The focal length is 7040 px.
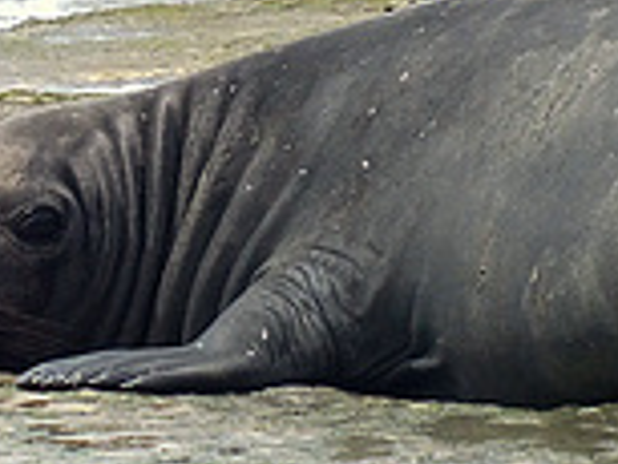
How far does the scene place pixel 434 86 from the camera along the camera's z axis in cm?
1230

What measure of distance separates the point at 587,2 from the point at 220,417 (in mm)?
1546

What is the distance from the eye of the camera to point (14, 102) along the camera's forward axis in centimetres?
1832

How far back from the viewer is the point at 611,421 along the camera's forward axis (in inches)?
425

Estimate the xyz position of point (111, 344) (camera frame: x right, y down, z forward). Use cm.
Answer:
(-37, 21, 1320)

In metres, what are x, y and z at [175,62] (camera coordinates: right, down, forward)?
(-0.36, -0.46, 19.11)

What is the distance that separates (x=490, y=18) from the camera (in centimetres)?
1241

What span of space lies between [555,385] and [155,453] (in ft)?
5.08

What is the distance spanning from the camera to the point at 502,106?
12.0 metres

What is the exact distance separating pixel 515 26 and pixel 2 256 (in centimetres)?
128

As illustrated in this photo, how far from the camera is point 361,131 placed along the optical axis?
1246 cm

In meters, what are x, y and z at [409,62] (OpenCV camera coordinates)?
(0.18, -0.30, 12.49)

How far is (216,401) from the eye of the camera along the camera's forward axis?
11326 mm

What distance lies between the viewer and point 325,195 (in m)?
12.5

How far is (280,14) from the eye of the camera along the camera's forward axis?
2095 centimetres
